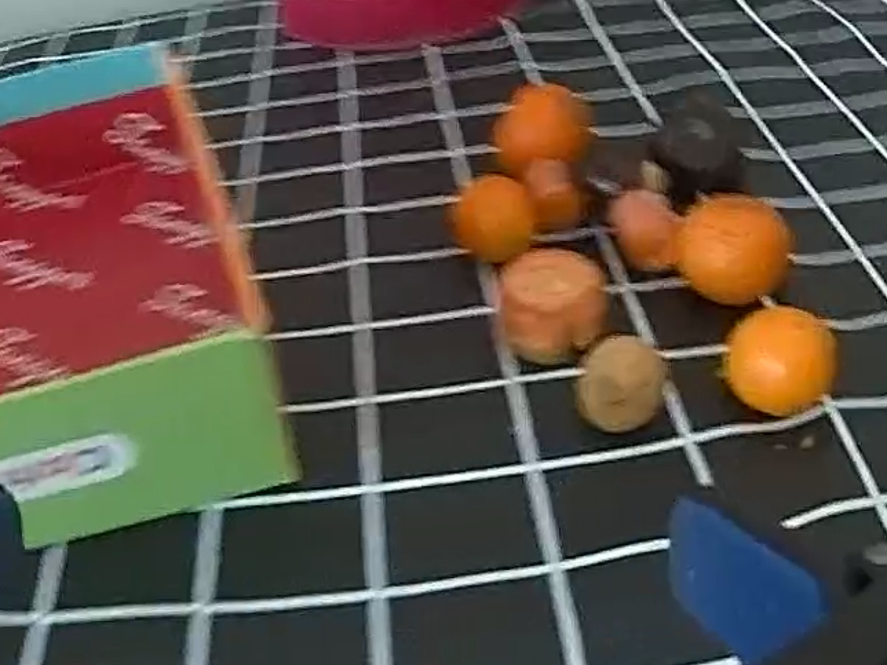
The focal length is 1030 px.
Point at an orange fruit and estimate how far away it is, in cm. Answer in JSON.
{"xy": [733, 244], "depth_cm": 31.4}
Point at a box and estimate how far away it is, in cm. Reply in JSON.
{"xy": [6, 281], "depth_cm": 39.5}
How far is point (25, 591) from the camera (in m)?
0.263
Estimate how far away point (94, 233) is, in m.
0.420
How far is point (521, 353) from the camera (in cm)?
32.2
